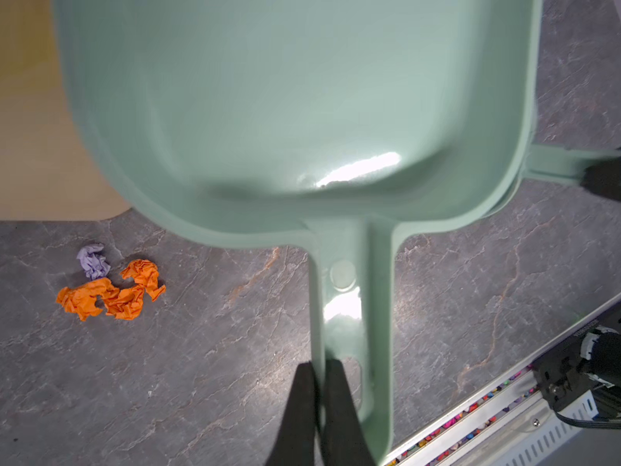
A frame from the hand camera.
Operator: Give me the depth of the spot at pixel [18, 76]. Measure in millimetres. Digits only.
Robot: 114
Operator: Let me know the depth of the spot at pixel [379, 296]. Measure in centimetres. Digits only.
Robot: 9.1
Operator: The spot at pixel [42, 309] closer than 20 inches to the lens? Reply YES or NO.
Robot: YES
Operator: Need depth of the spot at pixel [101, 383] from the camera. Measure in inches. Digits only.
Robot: 10.8
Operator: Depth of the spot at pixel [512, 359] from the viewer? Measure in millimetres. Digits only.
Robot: 354
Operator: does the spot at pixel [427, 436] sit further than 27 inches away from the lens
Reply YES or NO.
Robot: NO
